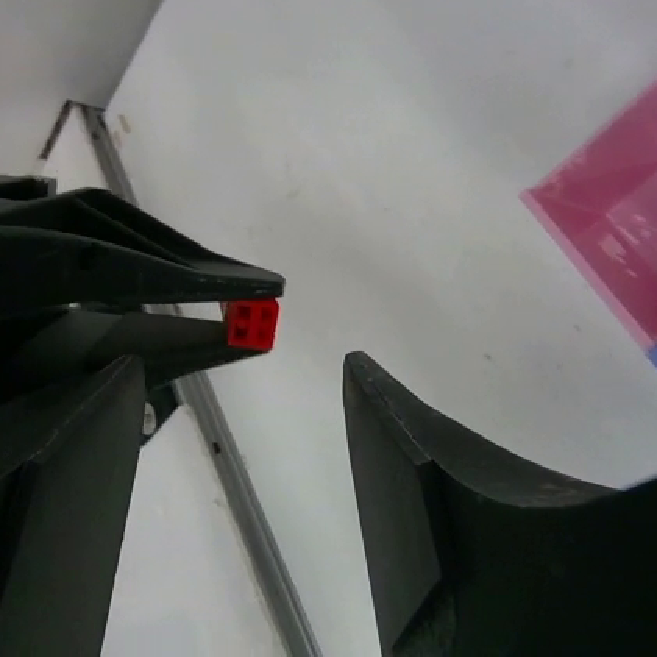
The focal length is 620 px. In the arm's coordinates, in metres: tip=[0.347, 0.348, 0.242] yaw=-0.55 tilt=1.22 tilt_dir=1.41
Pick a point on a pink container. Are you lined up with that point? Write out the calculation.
Pink container: at (653, 208)
Going straight down, the gripper lands at: (579, 377)
Error right in the picture ≈ 0.042 m
Error up in the picture ≈ 0.073 m
Picture right, in the arm's axes = (cos(yaw), sin(yaw)) = (cos(-0.55), sin(-0.55)) = (0.853, -0.523)
Picture up, in the arm's axes = (-sin(yaw), cos(yaw)) = (0.523, 0.853)
Move = error right × picture right + error up × picture up = 0.042 × (0.853, -0.523) + 0.073 × (0.523, 0.853) = (0.074, 0.040) m
Goal = tip + move = (0.347, 0.348) + (0.074, 0.040) = (0.421, 0.388) m
Distance to move = √(0.074² + 0.040²) = 0.084 m
Lined up (within 0.02 m)? 0.084 ≥ 0.02, so no
